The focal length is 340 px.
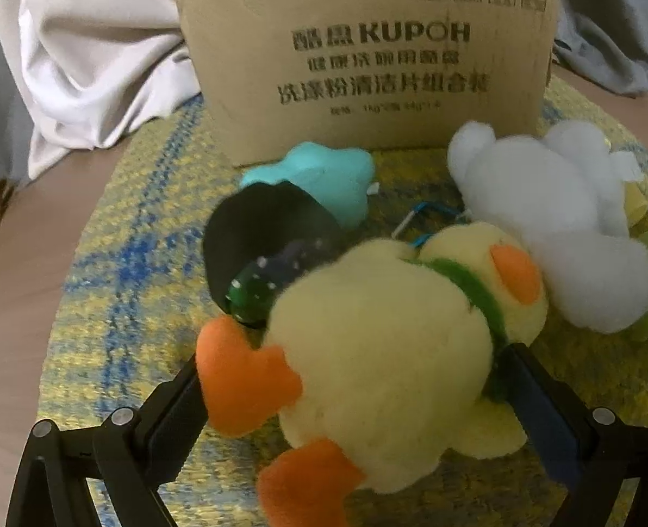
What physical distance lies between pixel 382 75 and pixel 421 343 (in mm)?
166

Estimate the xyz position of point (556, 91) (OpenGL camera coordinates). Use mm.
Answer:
(250, 189, -264)

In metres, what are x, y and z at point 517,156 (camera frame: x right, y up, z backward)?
(0.085, 0.048, -0.125)

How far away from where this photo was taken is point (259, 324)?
4.98 inches

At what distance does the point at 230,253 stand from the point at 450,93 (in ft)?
0.544

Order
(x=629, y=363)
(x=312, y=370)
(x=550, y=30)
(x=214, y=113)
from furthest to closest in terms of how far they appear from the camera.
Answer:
1. (x=214, y=113)
2. (x=550, y=30)
3. (x=629, y=363)
4. (x=312, y=370)

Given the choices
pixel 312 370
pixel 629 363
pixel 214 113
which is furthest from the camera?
pixel 214 113

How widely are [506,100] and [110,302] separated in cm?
29.2

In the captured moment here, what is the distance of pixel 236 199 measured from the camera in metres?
0.129

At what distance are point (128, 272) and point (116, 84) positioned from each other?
28.3 centimetres

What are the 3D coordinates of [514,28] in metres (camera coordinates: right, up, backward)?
(0.108, 0.140, -0.137)

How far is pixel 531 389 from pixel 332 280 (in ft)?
0.208

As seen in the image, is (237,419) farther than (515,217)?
No

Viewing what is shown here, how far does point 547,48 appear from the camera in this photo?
0.142 metres

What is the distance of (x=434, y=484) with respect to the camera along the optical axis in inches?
3.96

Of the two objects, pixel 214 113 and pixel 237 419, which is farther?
pixel 214 113

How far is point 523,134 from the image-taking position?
0.199 metres

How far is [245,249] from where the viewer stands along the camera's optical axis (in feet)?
0.384

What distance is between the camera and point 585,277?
8.4 centimetres

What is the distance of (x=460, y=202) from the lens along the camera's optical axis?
0.184m

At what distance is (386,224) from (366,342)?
0.380ft

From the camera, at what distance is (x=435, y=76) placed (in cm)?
17.3

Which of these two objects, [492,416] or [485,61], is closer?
[492,416]
